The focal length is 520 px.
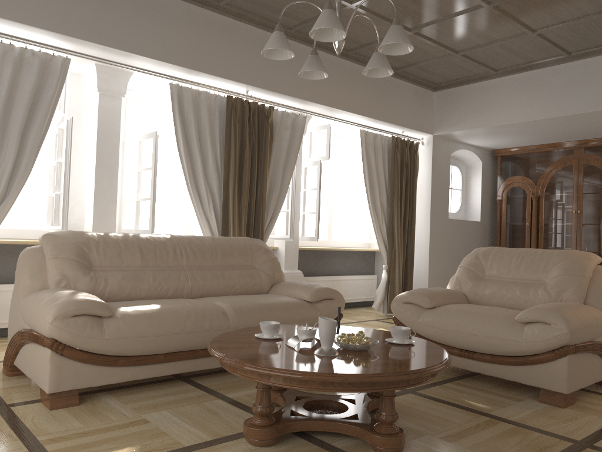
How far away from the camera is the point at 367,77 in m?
5.88

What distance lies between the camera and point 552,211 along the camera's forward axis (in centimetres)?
694

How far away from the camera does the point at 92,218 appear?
4437 mm

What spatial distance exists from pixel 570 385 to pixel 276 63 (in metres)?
3.68

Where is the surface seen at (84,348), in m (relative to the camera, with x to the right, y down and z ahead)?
(-1.12, 0.63, 2.69)

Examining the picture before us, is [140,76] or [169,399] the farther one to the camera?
[140,76]

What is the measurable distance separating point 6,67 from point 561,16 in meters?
4.45

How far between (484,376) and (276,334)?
1714 millimetres

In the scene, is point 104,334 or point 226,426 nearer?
point 226,426

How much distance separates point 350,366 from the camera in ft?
6.93

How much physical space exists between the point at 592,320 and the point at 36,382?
319cm

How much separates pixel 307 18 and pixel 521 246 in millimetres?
4474

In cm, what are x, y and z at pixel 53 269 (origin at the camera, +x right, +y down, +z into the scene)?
(-149, 26, 314)

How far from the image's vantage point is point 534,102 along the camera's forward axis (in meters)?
5.73

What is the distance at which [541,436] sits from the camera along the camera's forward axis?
2506 mm

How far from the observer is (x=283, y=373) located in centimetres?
202

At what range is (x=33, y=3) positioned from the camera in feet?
11.9

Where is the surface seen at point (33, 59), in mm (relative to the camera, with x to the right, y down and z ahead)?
(-1945, -1211, 3787)

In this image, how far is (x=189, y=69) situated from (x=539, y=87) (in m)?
3.77

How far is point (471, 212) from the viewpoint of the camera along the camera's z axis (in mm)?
7599

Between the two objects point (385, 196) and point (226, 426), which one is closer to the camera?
point (226, 426)

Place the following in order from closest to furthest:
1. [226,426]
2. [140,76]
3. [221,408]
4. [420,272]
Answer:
[226,426]
[221,408]
[140,76]
[420,272]

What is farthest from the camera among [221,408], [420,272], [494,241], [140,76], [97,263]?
[494,241]
